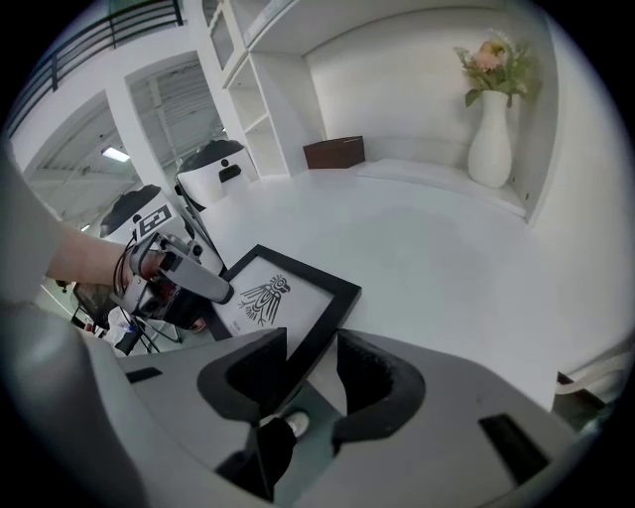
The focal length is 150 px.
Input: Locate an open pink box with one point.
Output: I don't see the open pink box anywhere in the frame.
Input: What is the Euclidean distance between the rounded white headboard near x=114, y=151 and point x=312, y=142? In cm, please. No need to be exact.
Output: I can't tell, because I don't see any rounded white headboard.
